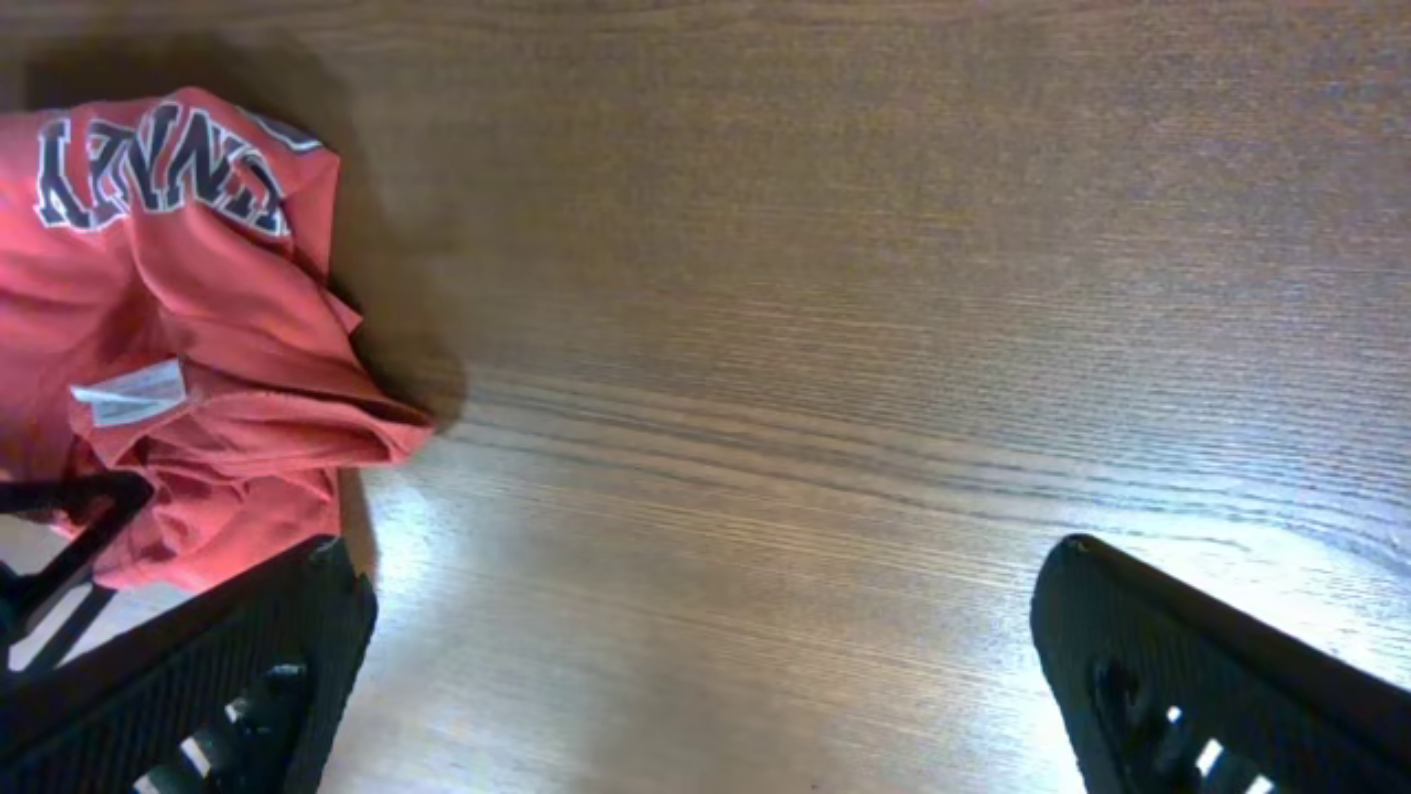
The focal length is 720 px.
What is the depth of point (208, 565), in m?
0.35
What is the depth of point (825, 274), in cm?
26.4
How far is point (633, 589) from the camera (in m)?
0.33
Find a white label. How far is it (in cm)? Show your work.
Location: (139, 395)
Edges: (92, 407), (183, 382)
Size in pixels = √((183 - 92)² + (407 - 382)²) = 94 px
Actual size ≈ 3.8 cm
Distance from the camera = focal length · actual size / size in pixels = 720 · 3.8 / 94 = 29.1 cm
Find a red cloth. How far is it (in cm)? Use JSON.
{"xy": [164, 190], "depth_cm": 28.3}
